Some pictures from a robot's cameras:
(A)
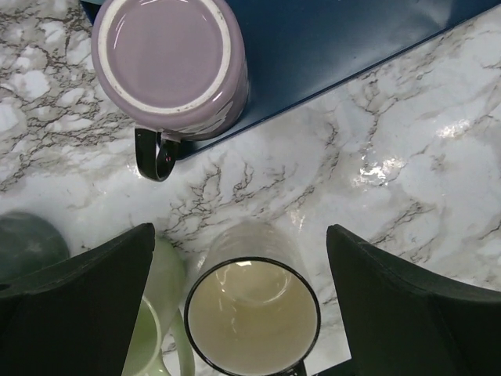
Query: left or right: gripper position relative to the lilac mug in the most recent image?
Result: right
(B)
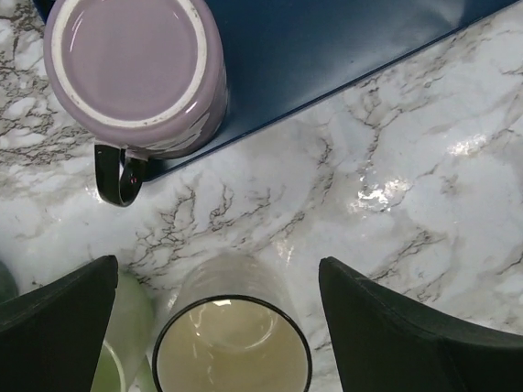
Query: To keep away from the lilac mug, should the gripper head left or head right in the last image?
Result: right
